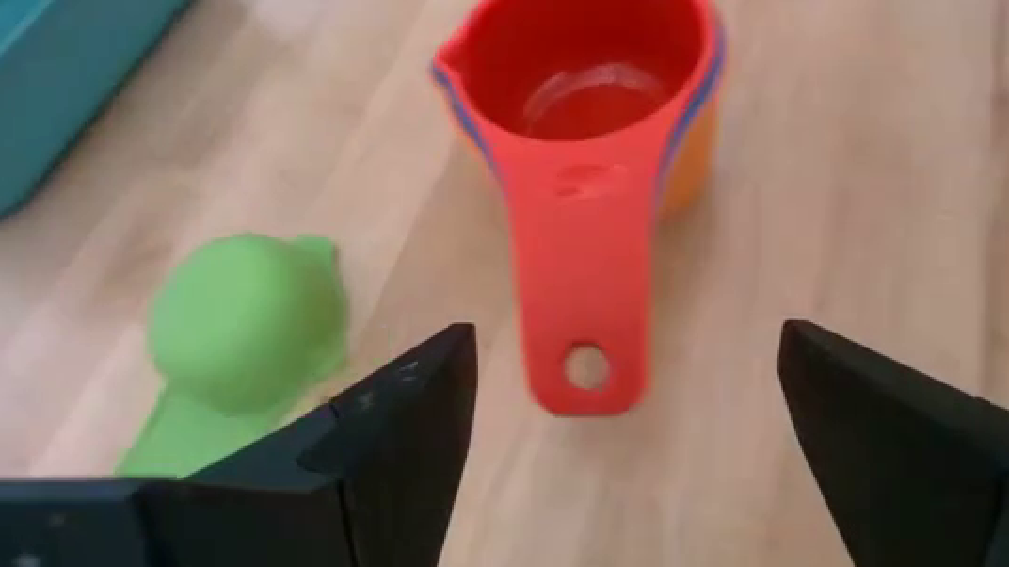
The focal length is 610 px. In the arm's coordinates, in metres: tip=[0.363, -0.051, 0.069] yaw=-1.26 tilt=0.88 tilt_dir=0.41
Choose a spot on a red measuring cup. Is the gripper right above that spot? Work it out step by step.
Red measuring cup: pixel (578, 95)
Going straight down, the gripper lands at: (637, 409)
Gap right in the image ~ -0.015 m
Gap up in the image ~ 0.115 m
Image right, in the arm's axes = (cos(yaw), sin(yaw)) = (cos(-1.26), sin(-1.26)) = (0.306, -0.952)
Image up, in the arm's axes = (-sin(yaw), cos(yaw)) = (0.952, 0.306)
Move = gap right * image right + gap up * image up = -0.015 * (0.306, -0.952) + 0.115 * (0.952, 0.306) = (0.105, 0.049) m
Target = tip + move = (0.363, -0.051) + (0.105, 0.049) = (0.468, -0.002) m
Distance to move = sqrt(0.105**2 + 0.049**2) = 0.116 m
Lined up (within 0.02 m)? 0.116 >= 0.02, so no
